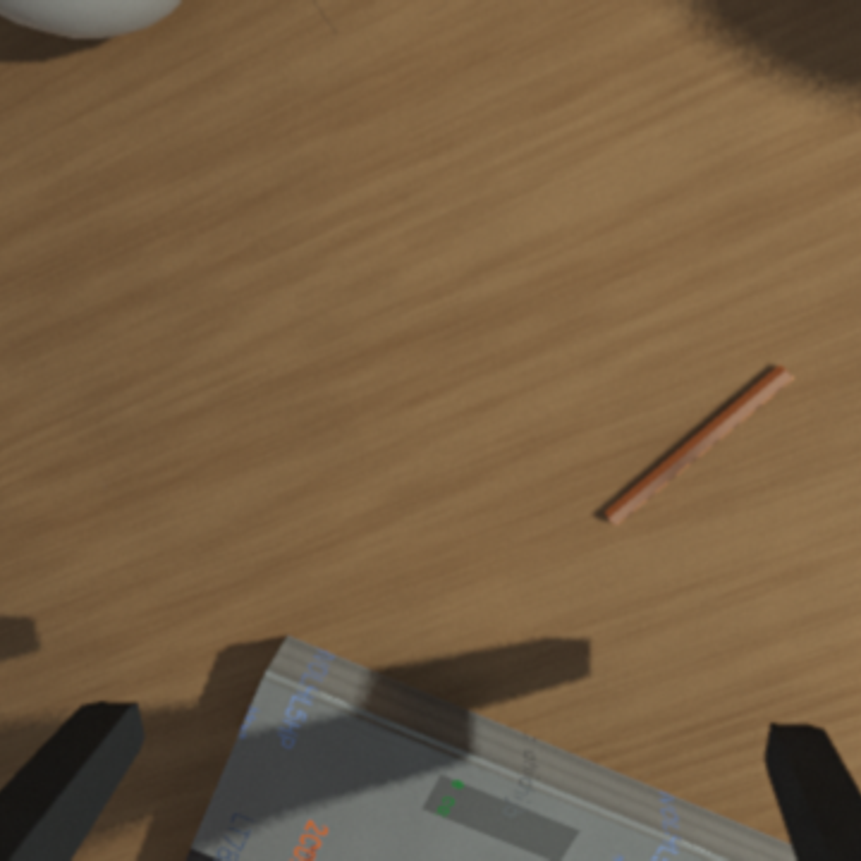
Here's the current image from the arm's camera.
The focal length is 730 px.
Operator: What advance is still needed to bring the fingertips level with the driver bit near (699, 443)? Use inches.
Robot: About 1.1 inches.
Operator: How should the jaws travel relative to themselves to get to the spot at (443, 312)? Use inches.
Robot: Left by 0.1 inches, up by 2.0 inches, forward by 1.3 inches.
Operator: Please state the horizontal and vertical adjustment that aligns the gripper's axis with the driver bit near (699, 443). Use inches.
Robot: Right by 1.5 inches, up by 1.2 inches.
